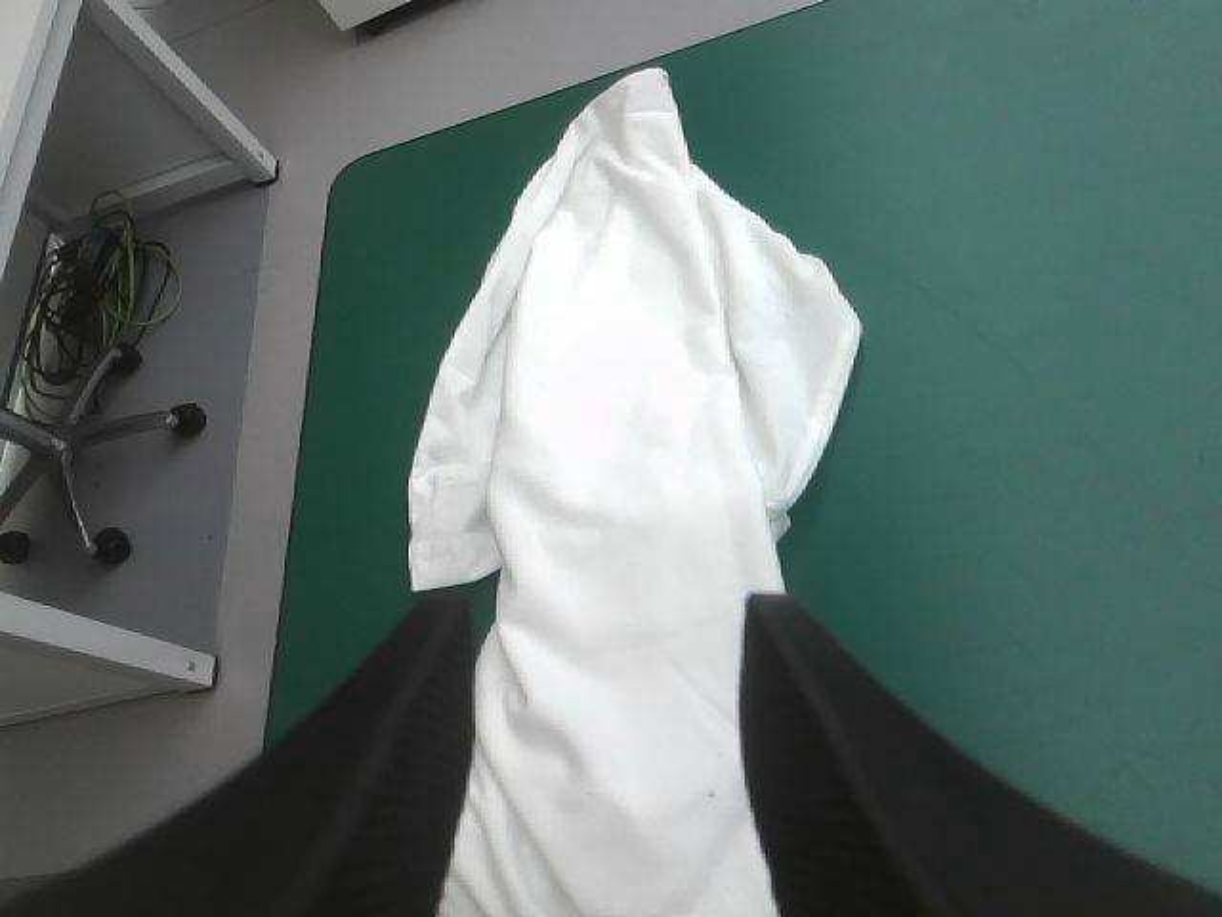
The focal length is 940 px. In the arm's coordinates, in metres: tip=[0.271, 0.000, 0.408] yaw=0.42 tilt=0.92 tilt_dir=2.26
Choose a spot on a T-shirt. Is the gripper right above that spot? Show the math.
T-shirt: pixel (631, 423)
Going straight down, the gripper lands at: (886, 849)
Gap right in the picture ≈ -0.091 m
Gap up in the picture ≈ 0.204 m
Picture right, in the arm's axes = (cos(yaw), sin(yaw)) = (cos(0.42), sin(0.42)) = (0.913, 0.408)
Picture up, in the arm's axes = (-sin(yaw), cos(yaw)) = (-0.408, 0.913)
Move = gap right * picture right + gap up * picture up = -0.091 * (0.913, 0.408) + 0.204 * (-0.408, 0.913) = (-0.166, 0.149) m
Goal = tip + move = (0.271, 0.000) + (-0.166, 0.149) = (0.105, 0.149) m
Distance to move = sqrt((-0.166)^2 + 0.149^2) = 0.223 m
Lined up (within 0.02 m)? 0.223 >= 0.02, so no
